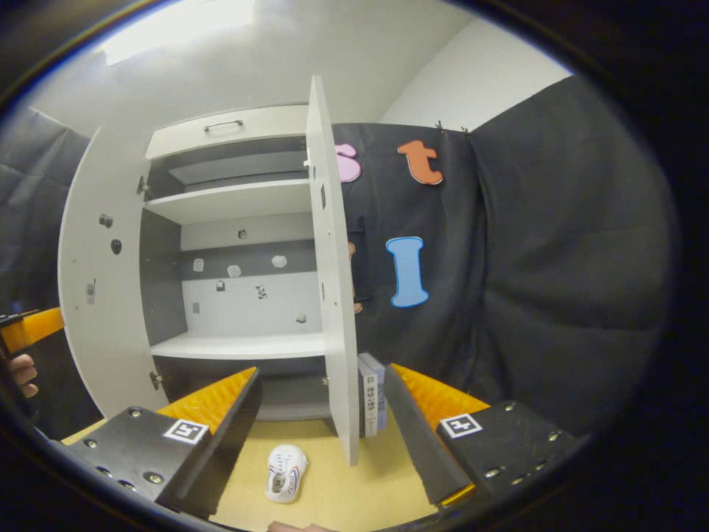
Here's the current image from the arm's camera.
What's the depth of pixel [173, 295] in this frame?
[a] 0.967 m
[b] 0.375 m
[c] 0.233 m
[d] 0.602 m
d
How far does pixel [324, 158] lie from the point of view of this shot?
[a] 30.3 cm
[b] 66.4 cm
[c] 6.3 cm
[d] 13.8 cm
a
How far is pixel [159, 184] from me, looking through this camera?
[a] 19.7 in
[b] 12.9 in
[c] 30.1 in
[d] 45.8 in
a
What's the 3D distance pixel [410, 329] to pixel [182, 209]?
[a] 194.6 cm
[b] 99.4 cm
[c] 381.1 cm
b
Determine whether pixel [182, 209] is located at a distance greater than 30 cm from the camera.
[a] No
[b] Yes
b
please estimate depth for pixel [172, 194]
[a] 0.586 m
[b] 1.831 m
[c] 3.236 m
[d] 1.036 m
a
